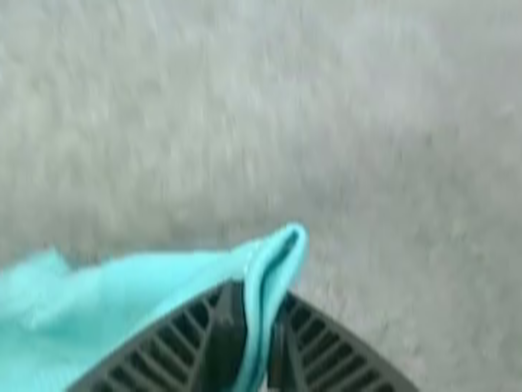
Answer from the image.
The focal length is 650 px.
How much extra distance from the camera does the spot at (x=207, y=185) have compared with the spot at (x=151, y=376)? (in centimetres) 26.8
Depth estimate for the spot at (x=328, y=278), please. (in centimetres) 35.5
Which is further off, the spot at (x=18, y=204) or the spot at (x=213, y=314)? spot at (x=18, y=204)
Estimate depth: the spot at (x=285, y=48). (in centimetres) 40.3
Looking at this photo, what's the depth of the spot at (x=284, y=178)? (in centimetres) 37.5
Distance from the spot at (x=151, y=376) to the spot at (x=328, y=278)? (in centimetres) 25.5
